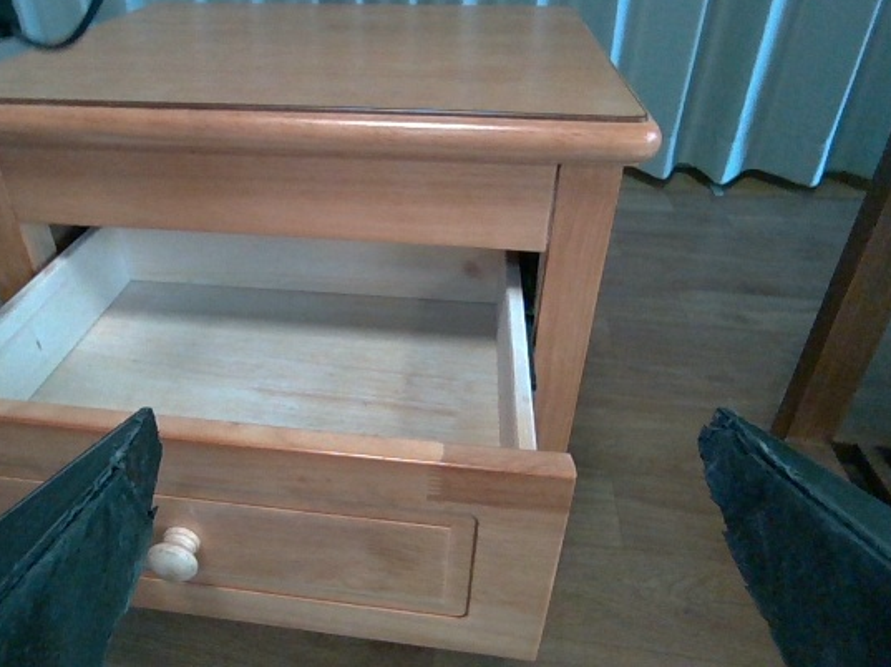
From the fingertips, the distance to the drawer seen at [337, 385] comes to 16 in.
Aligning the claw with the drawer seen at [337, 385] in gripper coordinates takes 1 in to the left and 10 in down.
